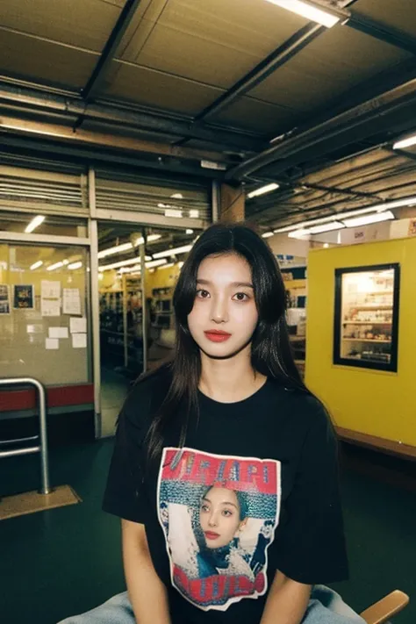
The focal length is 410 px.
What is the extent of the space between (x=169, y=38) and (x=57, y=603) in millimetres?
3604

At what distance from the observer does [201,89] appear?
12.1 feet

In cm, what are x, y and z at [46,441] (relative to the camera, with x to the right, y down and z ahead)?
(-131, 106, 335)

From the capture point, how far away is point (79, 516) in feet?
10.1

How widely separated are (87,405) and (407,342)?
350cm

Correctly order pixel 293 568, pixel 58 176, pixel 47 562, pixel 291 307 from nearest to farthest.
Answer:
pixel 293 568, pixel 47 562, pixel 58 176, pixel 291 307

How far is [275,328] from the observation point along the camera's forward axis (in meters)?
1.19

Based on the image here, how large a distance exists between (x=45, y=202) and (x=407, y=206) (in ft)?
28.8

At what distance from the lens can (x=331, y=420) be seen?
3.62ft

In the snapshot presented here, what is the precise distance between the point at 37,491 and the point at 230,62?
3826 mm

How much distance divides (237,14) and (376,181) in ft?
15.7

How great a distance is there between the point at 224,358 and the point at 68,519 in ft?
8.59

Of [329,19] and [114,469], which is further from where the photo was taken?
[329,19]

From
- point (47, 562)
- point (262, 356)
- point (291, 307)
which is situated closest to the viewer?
point (262, 356)

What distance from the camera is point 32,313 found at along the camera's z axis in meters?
4.56

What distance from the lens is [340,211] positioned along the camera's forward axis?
8.17 m

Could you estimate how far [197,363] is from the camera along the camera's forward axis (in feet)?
4.00

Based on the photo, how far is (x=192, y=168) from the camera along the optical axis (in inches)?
202

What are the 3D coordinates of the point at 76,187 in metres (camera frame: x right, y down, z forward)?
(-1.51, -1.44, 4.75)

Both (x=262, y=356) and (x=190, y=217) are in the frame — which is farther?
(x=190, y=217)

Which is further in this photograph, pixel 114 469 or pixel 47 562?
pixel 47 562

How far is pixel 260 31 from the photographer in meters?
2.87

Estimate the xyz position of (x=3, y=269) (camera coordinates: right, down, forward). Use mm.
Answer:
(-2189, -452, 4418)
